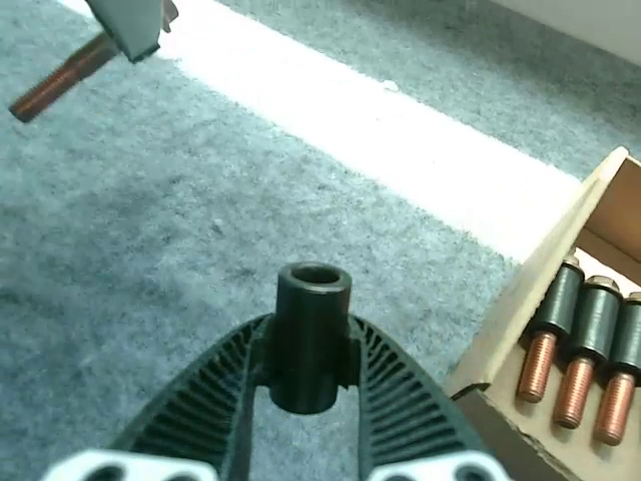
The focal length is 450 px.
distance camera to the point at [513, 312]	16.5 centimeters.
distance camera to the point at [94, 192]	21.5 centimeters.
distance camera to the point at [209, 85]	27.0 centimeters.
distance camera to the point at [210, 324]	18.9 centimeters.
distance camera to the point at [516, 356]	20.4 centimeters.
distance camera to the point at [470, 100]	30.7 centimeters.
